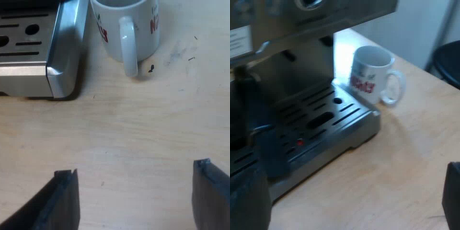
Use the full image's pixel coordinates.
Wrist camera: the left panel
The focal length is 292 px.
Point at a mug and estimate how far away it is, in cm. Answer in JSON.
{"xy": [126, 29], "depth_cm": 33.1}
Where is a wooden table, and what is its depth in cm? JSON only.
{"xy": [162, 125], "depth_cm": 36.3}
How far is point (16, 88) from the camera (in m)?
0.376
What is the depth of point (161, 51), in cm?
41.7
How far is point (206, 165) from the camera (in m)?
0.117
